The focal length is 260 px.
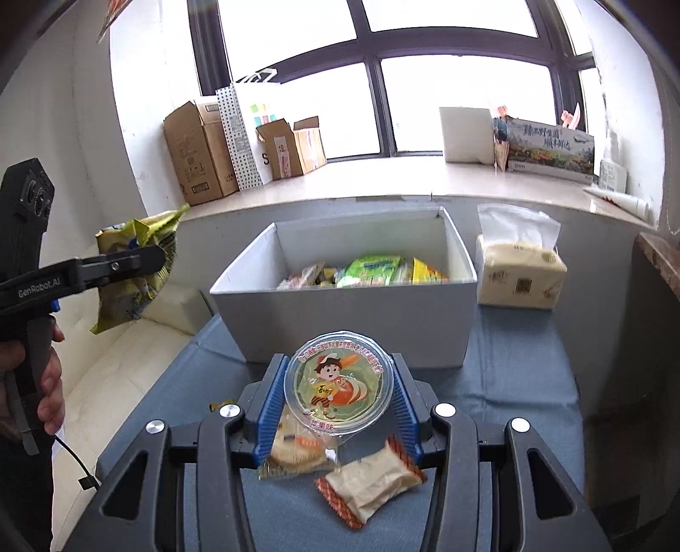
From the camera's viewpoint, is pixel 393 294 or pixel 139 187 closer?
pixel 393 294

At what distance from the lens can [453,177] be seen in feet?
1.648

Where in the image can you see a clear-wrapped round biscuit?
(297, 450)

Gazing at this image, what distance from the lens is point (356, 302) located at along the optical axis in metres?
0.245

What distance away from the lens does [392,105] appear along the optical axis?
775 mm

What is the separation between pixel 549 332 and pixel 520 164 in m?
0.516

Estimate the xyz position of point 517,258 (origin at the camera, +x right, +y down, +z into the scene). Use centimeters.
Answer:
(24.9, -4.9, 29.3)

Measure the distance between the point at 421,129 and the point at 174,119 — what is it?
920mm

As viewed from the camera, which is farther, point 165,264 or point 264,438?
point 165,264

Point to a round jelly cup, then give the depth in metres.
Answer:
(337,388), 0.104 metres

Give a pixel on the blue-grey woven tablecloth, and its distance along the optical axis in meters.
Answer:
(509, 381), 0.236 meters

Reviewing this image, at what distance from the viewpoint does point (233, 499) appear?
40 millimetres

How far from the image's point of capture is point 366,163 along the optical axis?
31.81 inches

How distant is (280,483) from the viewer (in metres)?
0.200

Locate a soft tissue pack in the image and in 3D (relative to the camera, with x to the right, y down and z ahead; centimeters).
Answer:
(519, 272), at (25.1, -2.9, 29.0)

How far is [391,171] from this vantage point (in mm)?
627

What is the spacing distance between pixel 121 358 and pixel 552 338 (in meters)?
1.316

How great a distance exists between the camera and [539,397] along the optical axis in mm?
206

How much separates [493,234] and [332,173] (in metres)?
0.558

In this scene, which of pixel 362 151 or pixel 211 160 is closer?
pixel 211 160

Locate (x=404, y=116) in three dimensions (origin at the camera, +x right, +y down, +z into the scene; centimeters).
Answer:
(26.0, -66.2, 78.6)

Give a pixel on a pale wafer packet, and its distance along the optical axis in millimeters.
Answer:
[374, 480], 178 millimeters
